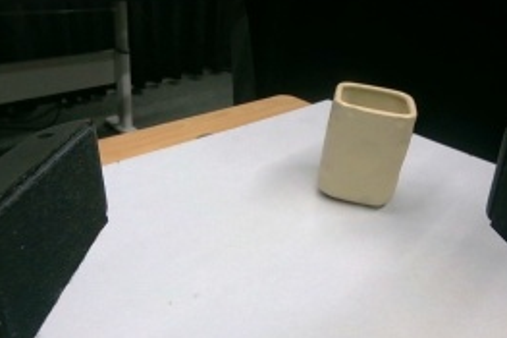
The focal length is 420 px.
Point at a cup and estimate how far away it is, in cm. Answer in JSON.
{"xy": [365, 143], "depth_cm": 40.8}
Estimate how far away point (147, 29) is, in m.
2.41
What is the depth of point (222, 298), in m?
0.31
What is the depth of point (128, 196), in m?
0.42
